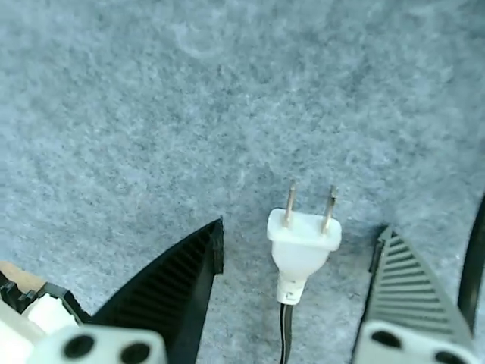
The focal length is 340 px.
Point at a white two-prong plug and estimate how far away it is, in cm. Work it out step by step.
Location: (304, 238)
Endpoints: (272, 246), (341, 236)
Size in the image = √((341 − 272)² + (246 − 236)²) = 70 px
True size ≈ 2.3 cm
Distance = focal length × true size / size in the image = 340 × 2.3 / 70 = 11.2 cm
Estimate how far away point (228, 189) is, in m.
0.120
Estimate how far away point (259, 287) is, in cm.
14.5
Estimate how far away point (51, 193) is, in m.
0.152
